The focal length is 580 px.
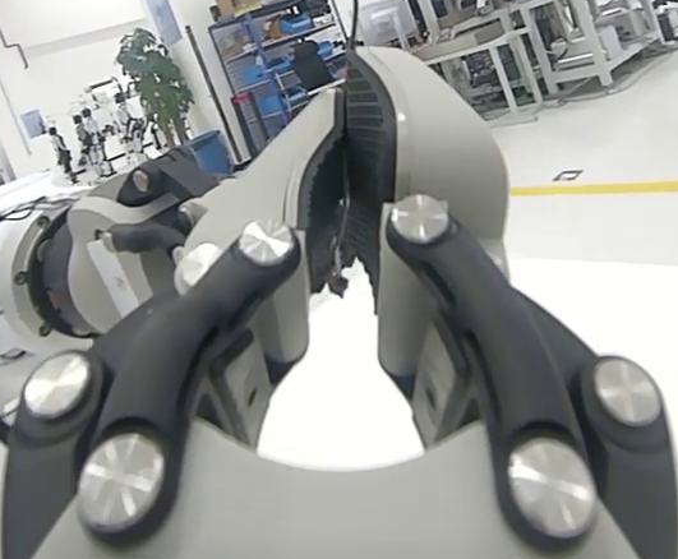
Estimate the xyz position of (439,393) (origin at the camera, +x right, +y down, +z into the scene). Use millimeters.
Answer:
(15, 14, 92)

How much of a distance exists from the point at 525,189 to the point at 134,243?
2926 millimetres

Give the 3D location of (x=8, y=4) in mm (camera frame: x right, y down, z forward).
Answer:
(-4177, -3368, 6445)

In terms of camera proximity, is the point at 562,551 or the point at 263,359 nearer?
the point at 562,551

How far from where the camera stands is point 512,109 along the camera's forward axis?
13.128ft

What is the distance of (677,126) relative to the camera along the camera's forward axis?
9.224 ft

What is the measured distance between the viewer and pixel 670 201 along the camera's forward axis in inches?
88.09

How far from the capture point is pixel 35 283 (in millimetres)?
258

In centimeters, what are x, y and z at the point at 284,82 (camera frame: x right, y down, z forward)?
(-49.7, -177.1, 490.1)

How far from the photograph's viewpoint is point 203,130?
213.90 inches

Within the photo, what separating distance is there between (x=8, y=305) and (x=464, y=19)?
4.681 m

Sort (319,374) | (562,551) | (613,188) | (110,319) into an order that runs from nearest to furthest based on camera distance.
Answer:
(562,551) → (110,319) → (319,374) → (613,188)

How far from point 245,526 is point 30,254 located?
227 mm

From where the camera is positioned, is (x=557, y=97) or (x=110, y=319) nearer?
(x=110, y=319)

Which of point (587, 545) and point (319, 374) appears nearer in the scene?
point (587, 545)

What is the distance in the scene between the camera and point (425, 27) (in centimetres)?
444.8

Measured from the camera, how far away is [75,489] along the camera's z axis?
7.2 centimetres

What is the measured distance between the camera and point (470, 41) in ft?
13.015

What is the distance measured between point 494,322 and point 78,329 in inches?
9.03

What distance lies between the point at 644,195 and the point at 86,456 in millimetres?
2652

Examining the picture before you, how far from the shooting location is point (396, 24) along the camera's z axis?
445.0 cm

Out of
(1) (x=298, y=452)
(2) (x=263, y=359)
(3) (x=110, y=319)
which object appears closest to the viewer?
(2) (x=263, y=359)

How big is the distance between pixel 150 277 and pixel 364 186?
12.3 centimetres
